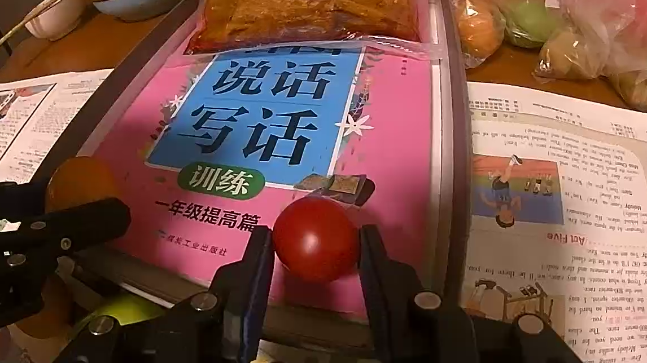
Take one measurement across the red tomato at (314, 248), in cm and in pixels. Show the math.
Real size: about 3.1 cm
Endpoints: (313, 283), (317, 195)
Size in the image = sqrt((317 - 313)^2 + (283 - 195)^2) = 88 px
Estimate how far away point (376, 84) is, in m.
0.210
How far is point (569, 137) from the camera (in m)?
0.173
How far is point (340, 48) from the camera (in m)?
0.244
